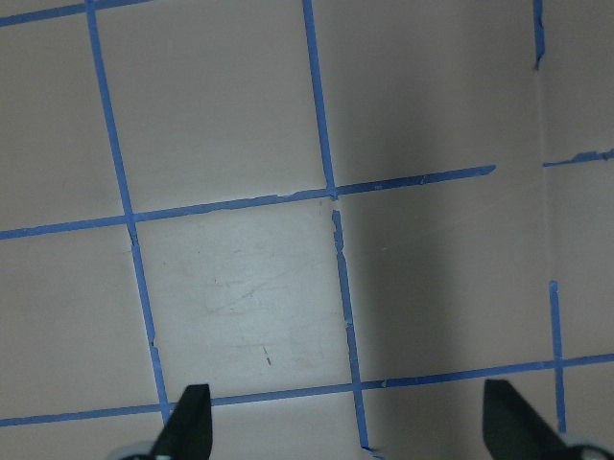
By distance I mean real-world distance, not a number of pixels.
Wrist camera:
- distance between the spot at pixel column 272, row 438 and the spot at pixel column 539, row 384: 332 millimeters.
- distance between the spot at pixel column 347, row 368 and the spot at pixel column 77, row 48: 486 millimeters.
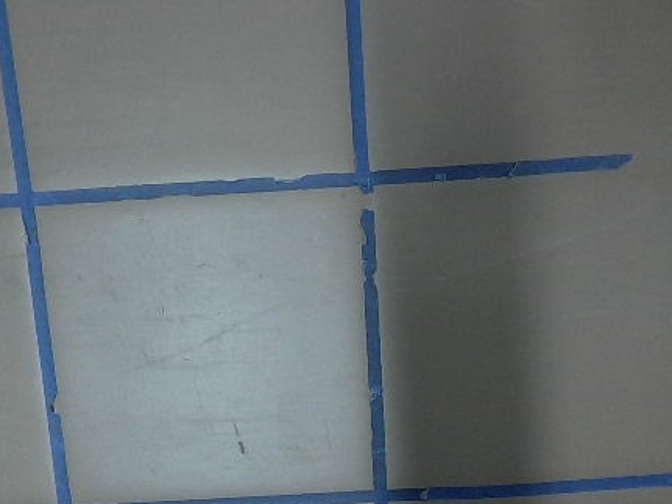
- distance between the spot at pixel column 541, row 99 and the spot at pixel column 666, row 88: 85 millimeters.
- distance between the spot at pixel column 449, row 359 and the spot at pixel column 328, row 8: 261 millimeters.
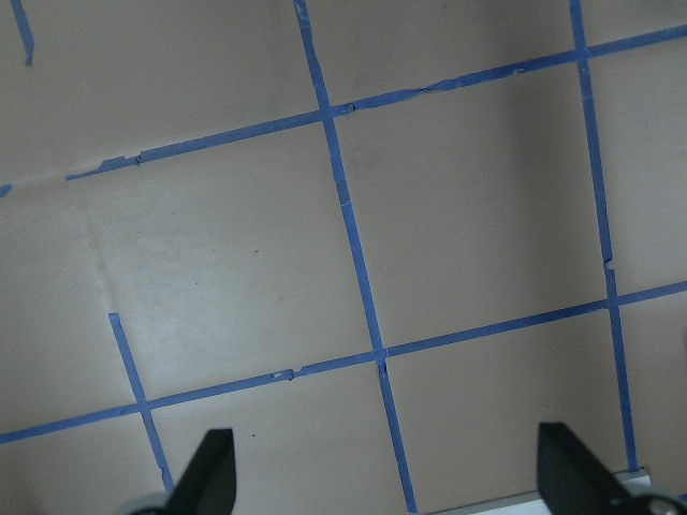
- distance between the spot at pixel column 659, row 289 and the spot at pixel column 541, row 452: 439 millimeters.
- distance between the spot at pixel column 30, row 427 and the spot at pixel column 215, row 363: 207 millimeters.
